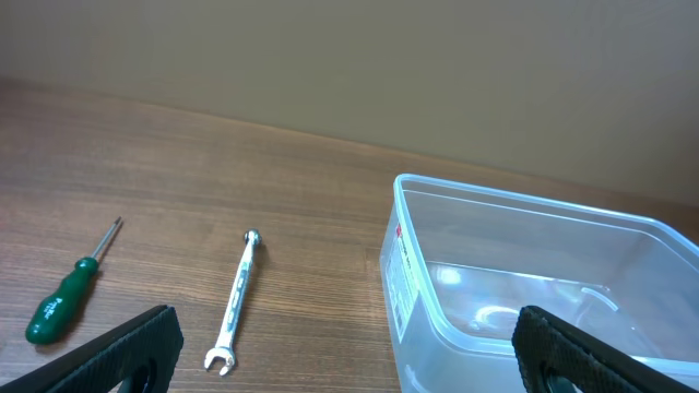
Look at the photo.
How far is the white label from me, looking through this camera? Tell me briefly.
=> From the lens, the white label is about 276 mm away.
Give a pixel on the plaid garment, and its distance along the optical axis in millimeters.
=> I don't see a plaid garment.
